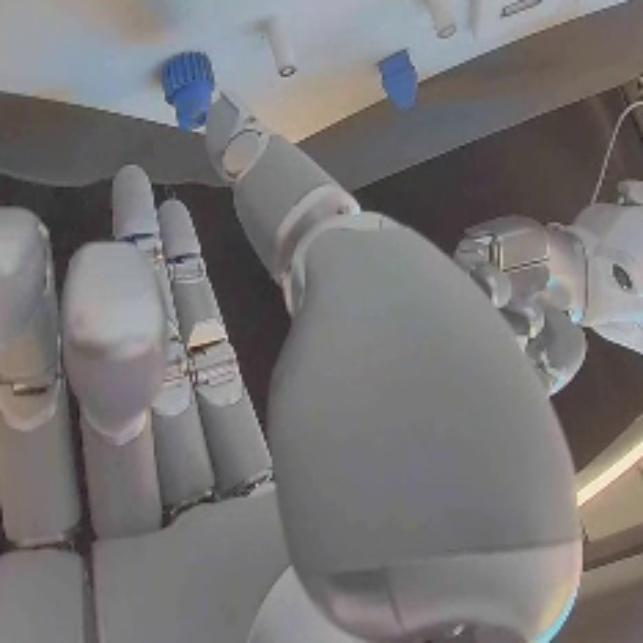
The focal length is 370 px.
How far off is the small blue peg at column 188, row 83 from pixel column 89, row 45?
Roughly 0.041 meters
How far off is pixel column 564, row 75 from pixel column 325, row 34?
Roughly 0.339 meters
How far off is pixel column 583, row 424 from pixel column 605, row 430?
Roughly 0.148 meters
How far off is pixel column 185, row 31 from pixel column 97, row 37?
Roughly 0.034 meters
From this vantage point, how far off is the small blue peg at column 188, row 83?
Roughly 0.128 meters
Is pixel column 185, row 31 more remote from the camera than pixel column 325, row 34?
No
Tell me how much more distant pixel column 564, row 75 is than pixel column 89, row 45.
Roughly 0.230 meters
